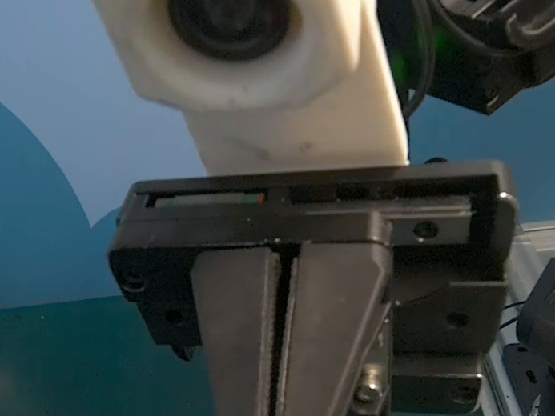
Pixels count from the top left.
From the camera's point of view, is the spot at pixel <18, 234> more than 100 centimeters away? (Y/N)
N
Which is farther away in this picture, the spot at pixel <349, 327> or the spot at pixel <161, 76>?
The spot at pixel <349, 327> is further away.
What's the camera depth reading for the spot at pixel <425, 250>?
Roughly 13.5 centimeters from the viewpoint.
